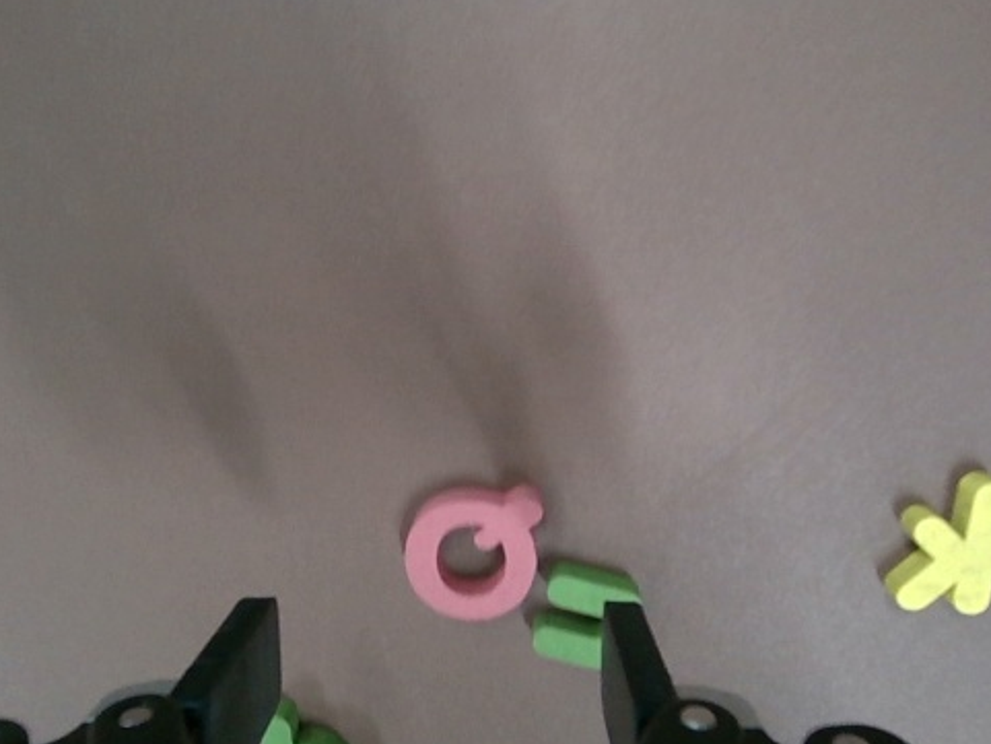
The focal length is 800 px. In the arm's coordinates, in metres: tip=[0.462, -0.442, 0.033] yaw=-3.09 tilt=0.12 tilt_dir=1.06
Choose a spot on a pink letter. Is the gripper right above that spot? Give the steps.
Pink letter: pixel (503, 518)
Going straight down, the gripper lands at: (456, 586)
Gap right in the image: about 0.012 m
Gap up in the image: about 0.018 m
Image right, in the arm's axes = (cos(yaw), sin(yaw)) = (cos(-3.09), sin(-3.09)) = (-0.999, -0.052)
Image up, in the arm's axes = (-sin(yaw), cos(yaw)) = (0.052, -0.999)
Move = gap right * image right + gap up * image up = 0.012 * (-0.999, -0.052) + 0.018 * (0.052, -0.999) = (-0.011, -0.019) m
New position = tip + move = (0.462, -0.442) + (-0.011, -0.019) = (0.451, -0.461) m
Length of the move = sqrt((-0.011)^2 + (-0.019)^2) = 0.022 m
Lined up (within 0.02 m)? 0.022 >= 0.02, so no
